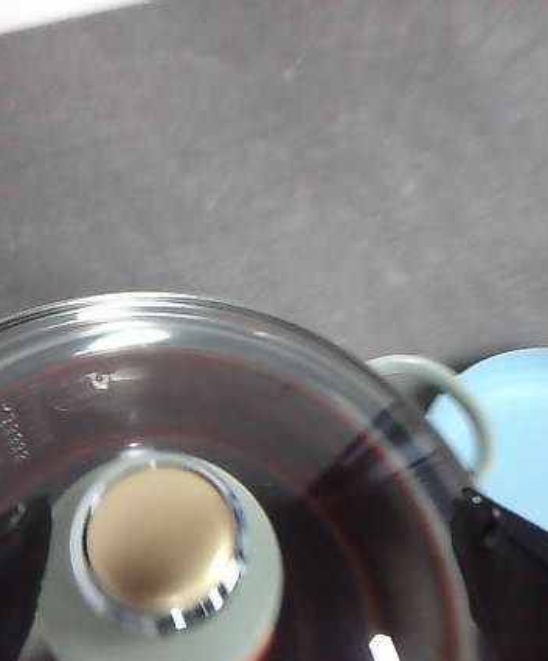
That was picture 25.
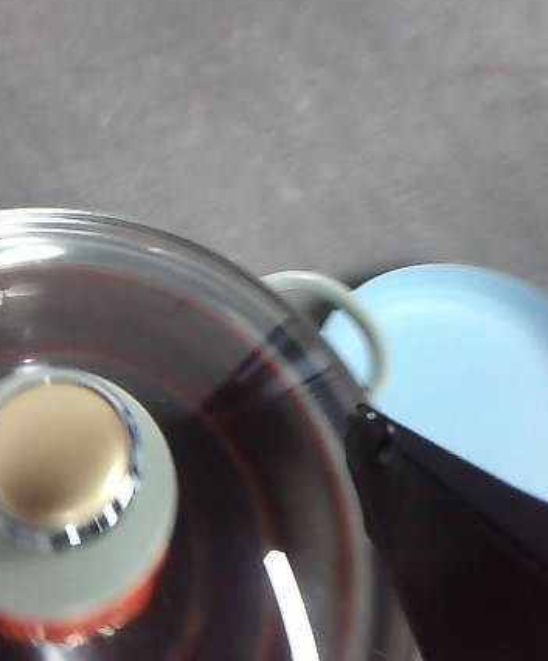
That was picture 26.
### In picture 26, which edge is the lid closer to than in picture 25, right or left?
Left

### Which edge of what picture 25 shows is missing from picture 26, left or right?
Left

